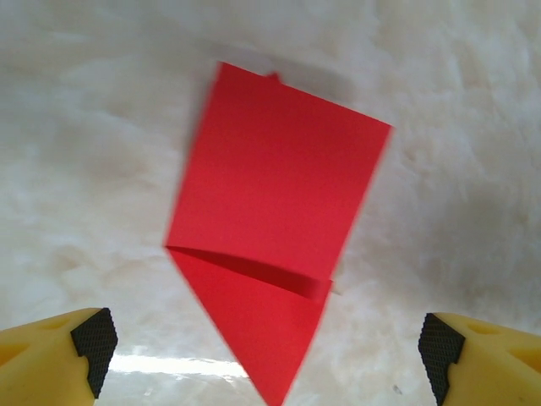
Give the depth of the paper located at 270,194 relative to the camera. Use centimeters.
Roughly 18.3 cm
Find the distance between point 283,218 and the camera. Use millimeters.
Roughly 185 mm
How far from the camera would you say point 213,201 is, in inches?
Roughly 7.2 in
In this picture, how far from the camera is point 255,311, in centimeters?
Roughly 19.0 cm
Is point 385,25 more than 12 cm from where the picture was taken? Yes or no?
Yes
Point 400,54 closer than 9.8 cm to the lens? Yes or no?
No
